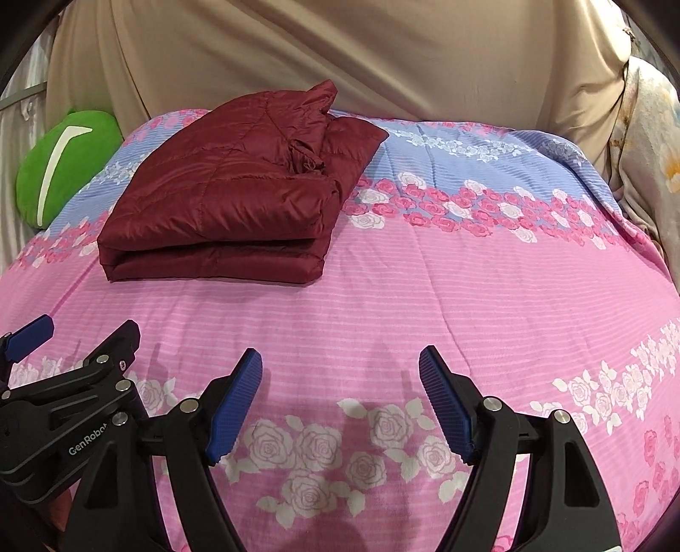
* **pixel x=254, y=152 depth:** 21cm
* **point-to-point distance pixel x=227, y=333–pixel x=141, y=219:** 12cm
* **further back: pixel x=227, y=333 or pixel x=281, y=150:** pixel x=281, y=150
* **pixel x=495, y=422 vs pixel x=141, y=219 nearer:** pixel x=495, y=422
* **measured distance pixel x=254, y=152 to pixel x=495, y=422:** 25cm
* **pixel x=535, y=437 depth from viewpoint:** 6cm
* **pixel x=450, y=426 depth value:** 8cm
